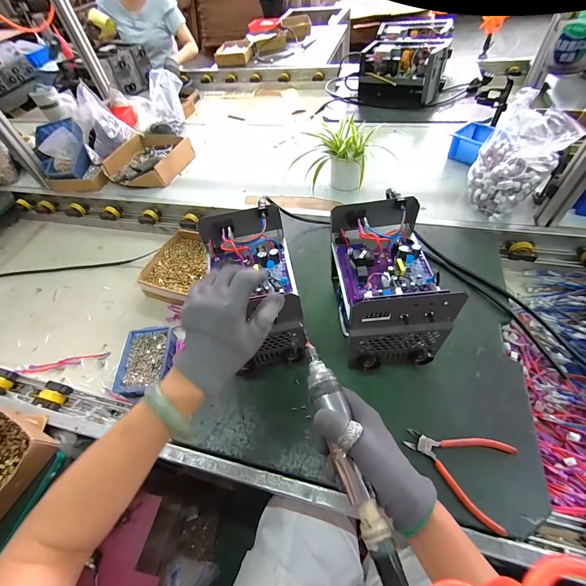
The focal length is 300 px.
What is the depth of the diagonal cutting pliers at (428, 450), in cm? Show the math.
Opposite edges: (403, 441), (514, 454)
True span across the line of sight ≈ 16.2 cm
Apparent span = √((514 − 403)² + (454 − 441)²) = 112 px
Distance from the camera = focal length × true span / apparent span = 300 × 16.2 / 112 = 43.4 cm
